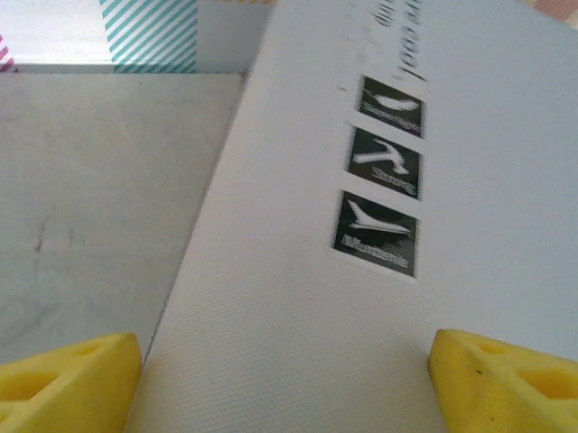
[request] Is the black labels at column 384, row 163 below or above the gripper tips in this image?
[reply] above
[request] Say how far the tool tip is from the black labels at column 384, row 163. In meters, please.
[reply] roughly 0.078m
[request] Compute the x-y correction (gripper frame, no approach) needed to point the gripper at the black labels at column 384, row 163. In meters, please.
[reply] 0.037m to the right, 0.032m up
